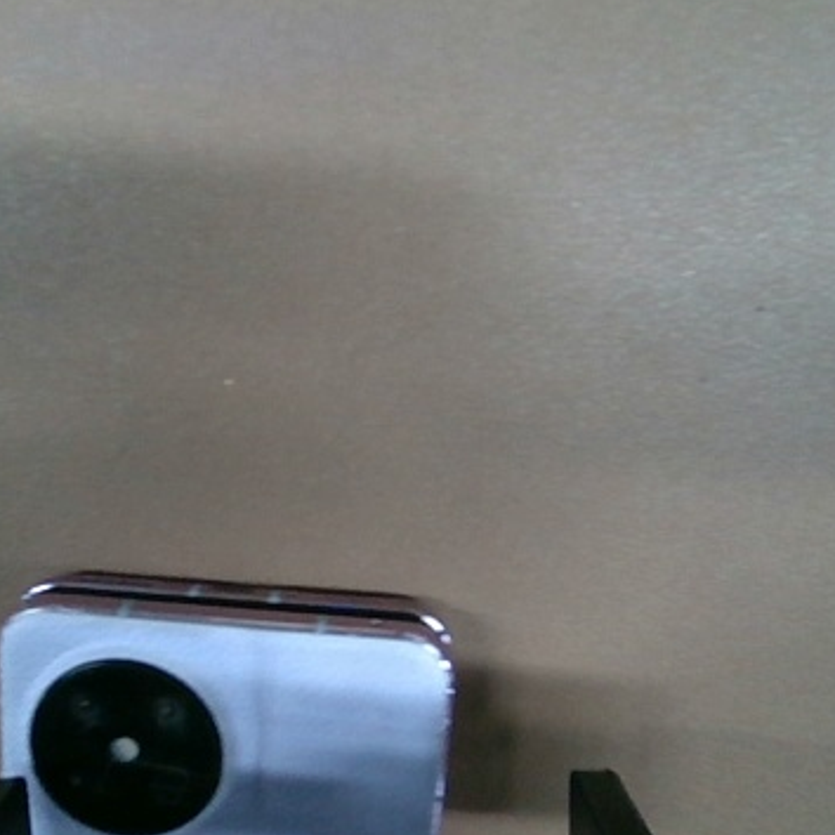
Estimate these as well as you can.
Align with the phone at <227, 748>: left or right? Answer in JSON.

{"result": "left"}

